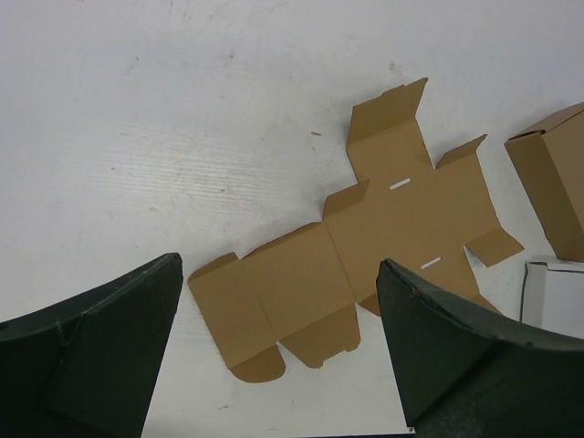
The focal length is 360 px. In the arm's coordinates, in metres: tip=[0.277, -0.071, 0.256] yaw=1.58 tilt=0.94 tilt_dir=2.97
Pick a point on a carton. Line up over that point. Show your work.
Carton: at (290, 294)
Going straight down, the gripper lands at: (233, 246)
Offset right in the picture ≈ 0.064 m
Offset up in the picture ≈ -0.053 m
Picture right, in the arm's axes = (cos(yaw), sin(yaw)) = (cos(1.58), sin(1.58)) = (-0.009, 1.000)
Picture up, in the arm's axes = (-sin(yaw), cos(yaw)) = (-1.000, -0.009)
Move = offset right · picture right + offset up · picture up = 0.064 · (-0.009, 1.000) + (-0.053) · (-1.000, -0.009) = (0.052, 0.064) m
New position = tip + move = (0.277, -0.071) + (0.052, 0.064) = (0.329, -0.007) m
Distance to move = √(0.052² + 0.064²) = 0.082 m
Lined up to begin with (within 0.02 m)? 0.082 ≥ 0.02, so no
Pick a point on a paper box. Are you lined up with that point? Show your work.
Paper box: at (546, 152)
Going straight down, the gripper lands at: (233, 246)
Offset right in the picture ≈ 0.362 m
Offset up in the picture ≈ 0.113 m
Picture right, in the arm's axes = (cos(yaw), sin(yaw)) = (cos(1.58), sin(1.58)) = (-0.009, 1.000)
Picture up, in the arm's axes = (-sin(yaw), cos(yaw)) = (-1.000, -0.009)
Move = offset right · picture right + offset up · picture up = 0.362 · (-0.009, 1.000) + 0.113 · (-1.000, -0.009) = (-0.116, 0.361) m
New position = tip + move = (0.277, -0.071) + (-0.116, 0.361) = (0.161, 0.290) m
Distance to move = √((-0.116)² + 0.361²) = 0.379 m
Lined up (within 0.02 m)? 0.379 ≥ 0.02, so no
